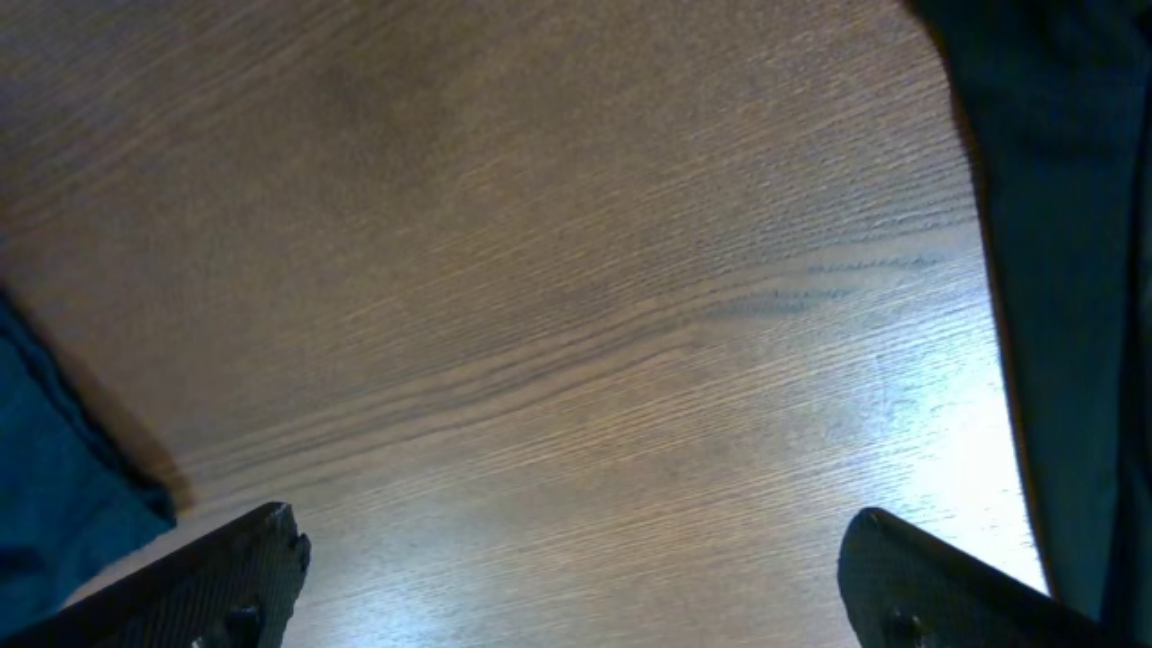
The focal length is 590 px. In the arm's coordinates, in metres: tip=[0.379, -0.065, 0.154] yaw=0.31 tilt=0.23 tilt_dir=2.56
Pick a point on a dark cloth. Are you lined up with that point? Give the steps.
Dark cloth: pixel (1050, 56)
Spot straight below the gripper: (628, 310)
Gap right in the image ~ 0.141 m
Gap up in the image ~ 0.097 m
Image right, in the arm's axes = (cos(yaw), sin(yaw)) = (cos(0.31), sin(0.31)) = (0.952, 0.305)
Image up, in the arm's axes = (-sin(yaw), cos(yaw)) = (-0.305, 0.952)
Move = gap right * image right + gap up * image up = 0.141 * (0.952, 0.305) + 0.097 * (-0.305, 0.952) = (0.105, 0.135) m
New position = tip + move = (0.379, -0.065) + (0.105, 0.135) = (0.484, 0.070) m
Length of the move = sqrt(0.105**2 + 0.135**2) = 0.171 m
Lined up (within 0.02 m)? 0.171 >= 0.02, so no
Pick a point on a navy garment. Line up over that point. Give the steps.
Navy garment: pixel (85, 510)
Spot straight below the gripper: (628, 310)
Gap right in the image ~ -0.300 m
Gap up in the image ~ -0.127 m
Image right, in the arm's axes = (cos(yaw), sin(yaw)) = (cos(0.31), sin(0.31)) = (0.952, 0.305)
Image up, in the arm's axes = (-sin(yaw), cos(yaw)) = (-0.305, 0.952)
Move = gap right * image right + gap up * image up = -0.300 * (0.952, 0.305) + (-0.127) * (-0.305, 0.952) = (-0.247, -0.212) m
New position = tip + move = (0.379, -0.065) + (-0.247, -0.212) = (0.132, -0.277) m
Length of the move = sqrt((-0.247)**2 + (-0.212)**2) = 0.326 m
Lined up before the move (within 0.02 m)? 0.326 >= 0.02, so no
